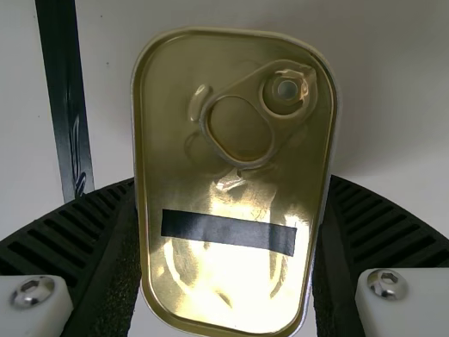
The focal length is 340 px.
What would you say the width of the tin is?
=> approx. 5.8 cm
